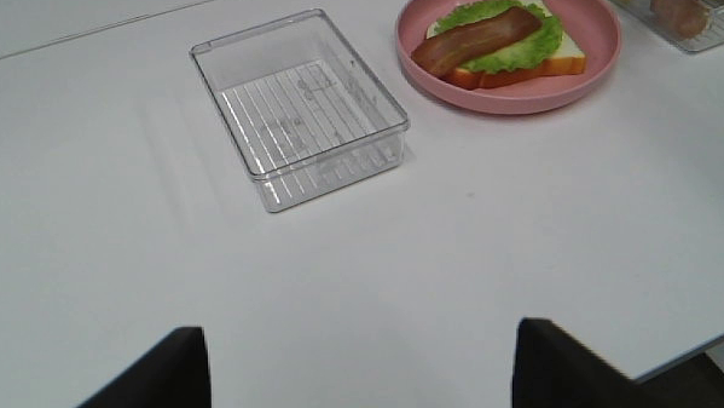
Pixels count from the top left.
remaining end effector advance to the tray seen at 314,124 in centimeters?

approx. 43.3 centimetres

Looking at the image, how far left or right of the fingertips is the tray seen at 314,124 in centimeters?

3.2 centimetres left

